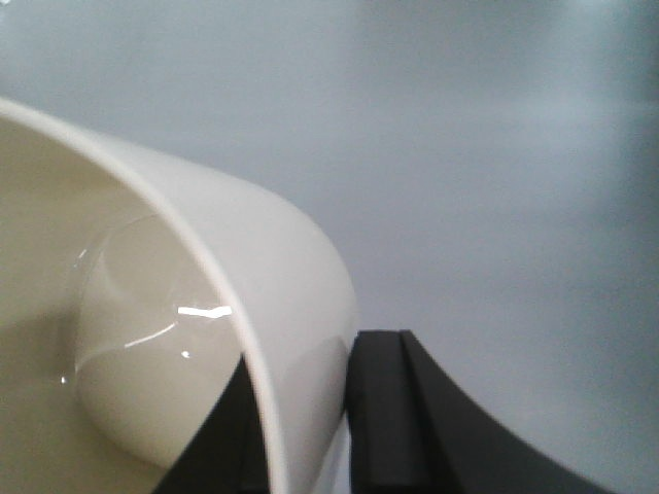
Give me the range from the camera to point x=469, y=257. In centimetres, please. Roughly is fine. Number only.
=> 130
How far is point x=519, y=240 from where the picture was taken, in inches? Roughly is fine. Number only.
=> 51
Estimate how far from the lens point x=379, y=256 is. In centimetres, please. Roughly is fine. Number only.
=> 135
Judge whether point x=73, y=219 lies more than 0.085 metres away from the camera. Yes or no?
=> Yes
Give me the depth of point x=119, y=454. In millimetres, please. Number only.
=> 158
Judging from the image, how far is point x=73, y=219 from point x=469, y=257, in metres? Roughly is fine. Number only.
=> 1.23
